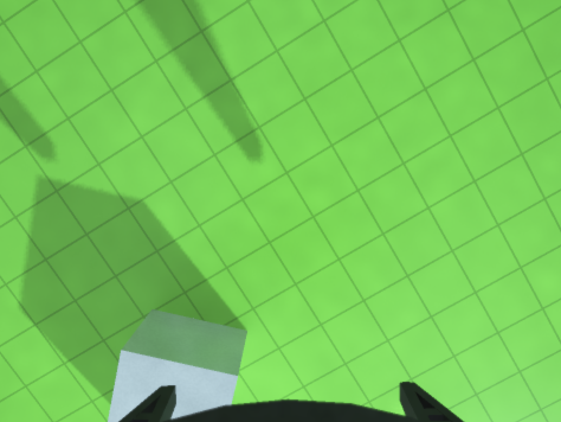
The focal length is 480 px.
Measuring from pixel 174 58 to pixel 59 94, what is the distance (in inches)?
1.60

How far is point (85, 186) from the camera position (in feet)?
0.551

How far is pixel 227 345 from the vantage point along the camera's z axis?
16.1 centimetres

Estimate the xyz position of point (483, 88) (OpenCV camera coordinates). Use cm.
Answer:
(6.7, -4.1, 15.9)

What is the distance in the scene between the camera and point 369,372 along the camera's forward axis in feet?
0.582

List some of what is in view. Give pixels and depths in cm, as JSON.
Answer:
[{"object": "block", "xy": [179, 363], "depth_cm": 14.3}]

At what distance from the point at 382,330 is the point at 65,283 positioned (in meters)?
0.116

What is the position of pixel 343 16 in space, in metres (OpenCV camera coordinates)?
(0.021, -0.063, 0.157)

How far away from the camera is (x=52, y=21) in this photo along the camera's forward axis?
15.9 centimetres

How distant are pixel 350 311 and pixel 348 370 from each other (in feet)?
0.076

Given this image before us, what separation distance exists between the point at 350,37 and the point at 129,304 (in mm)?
120

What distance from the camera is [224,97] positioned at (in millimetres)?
162

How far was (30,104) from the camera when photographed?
0.163m

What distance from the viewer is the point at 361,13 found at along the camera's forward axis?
0.156 meters

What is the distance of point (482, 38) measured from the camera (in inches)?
6.18
